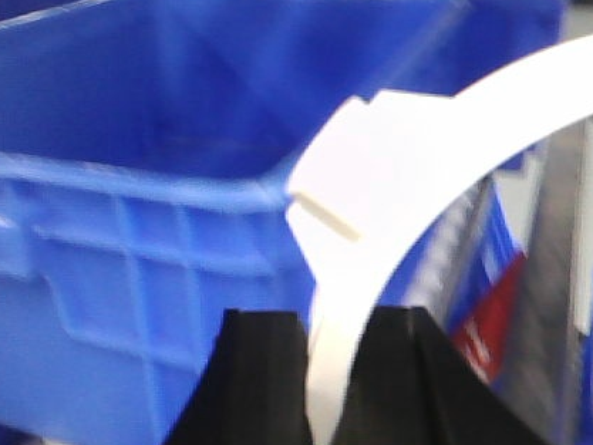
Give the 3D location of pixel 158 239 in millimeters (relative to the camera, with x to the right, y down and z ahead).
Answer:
(-53, 6, 273)

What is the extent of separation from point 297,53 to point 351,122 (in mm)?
551

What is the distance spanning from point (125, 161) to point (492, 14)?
0.36m

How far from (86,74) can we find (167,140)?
13.9 cm

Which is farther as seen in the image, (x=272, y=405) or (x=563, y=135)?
(x=563, y=135)

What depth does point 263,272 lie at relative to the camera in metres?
0.26

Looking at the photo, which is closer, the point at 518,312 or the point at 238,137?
the point at 518,312

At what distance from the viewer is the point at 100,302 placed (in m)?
0.30

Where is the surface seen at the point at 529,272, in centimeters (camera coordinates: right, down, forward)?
(15.7, 3.4, 47.5)

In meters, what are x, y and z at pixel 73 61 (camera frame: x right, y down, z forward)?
(-0.186, -0.134, 0.588)

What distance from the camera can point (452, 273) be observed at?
539 millimetres

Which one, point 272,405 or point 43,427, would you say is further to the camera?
point 43,427

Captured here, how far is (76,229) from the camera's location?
0.29m

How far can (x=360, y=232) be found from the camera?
4.15 inches

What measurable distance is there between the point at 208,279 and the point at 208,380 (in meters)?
0.18

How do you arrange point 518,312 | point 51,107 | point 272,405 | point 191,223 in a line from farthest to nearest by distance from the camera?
point 51,107, point 518,312, point 191,223, point 272,405

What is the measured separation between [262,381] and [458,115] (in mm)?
47

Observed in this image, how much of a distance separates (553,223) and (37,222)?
38.0 centimetres

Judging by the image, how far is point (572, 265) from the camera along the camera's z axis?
48.0cm

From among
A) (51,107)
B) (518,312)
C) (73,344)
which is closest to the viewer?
(73,344)

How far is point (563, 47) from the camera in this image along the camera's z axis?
0.10m

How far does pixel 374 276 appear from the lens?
10.2 cm

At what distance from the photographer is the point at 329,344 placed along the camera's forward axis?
0.10 m
